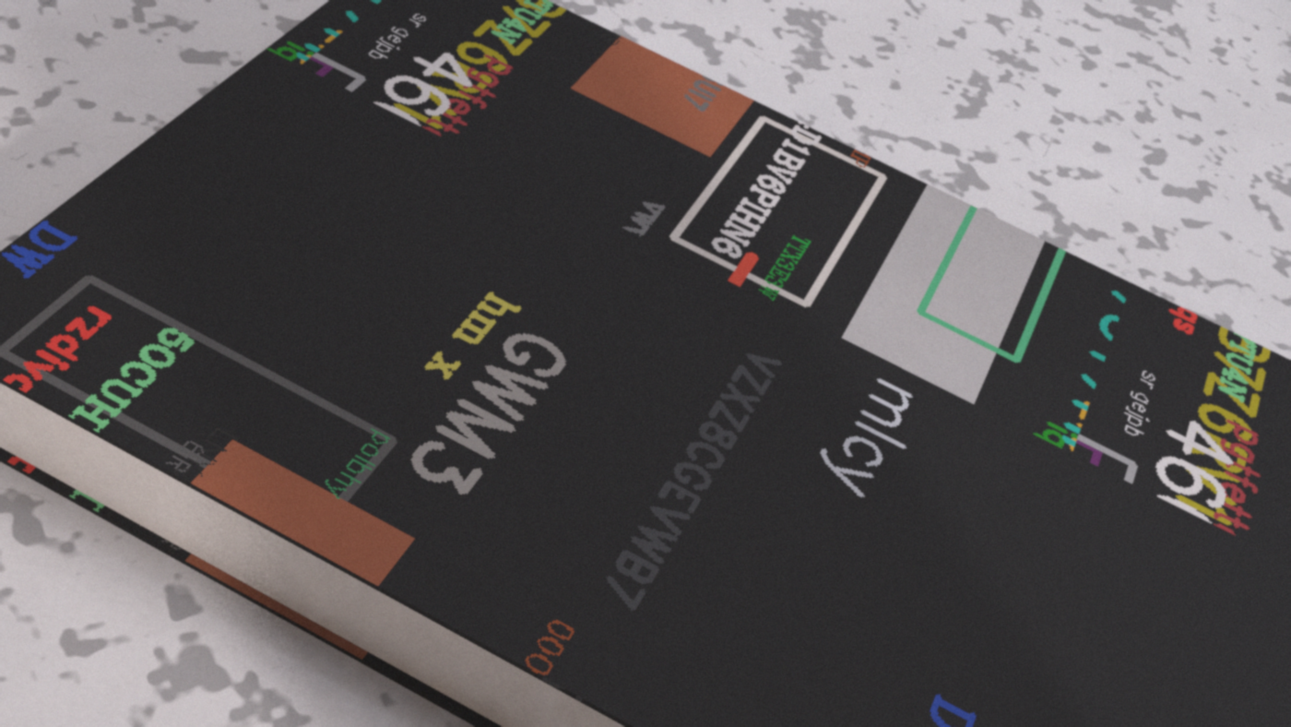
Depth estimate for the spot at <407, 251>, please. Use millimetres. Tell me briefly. Relative to the camera, the spot at <407, 251> sits at a depth of 250mm.
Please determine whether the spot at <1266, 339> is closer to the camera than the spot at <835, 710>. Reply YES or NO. NO.
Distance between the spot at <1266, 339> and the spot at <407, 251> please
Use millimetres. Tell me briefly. The estimated distance from the spot at <407, 251> to the spot at <1266, 339> is 178mm.
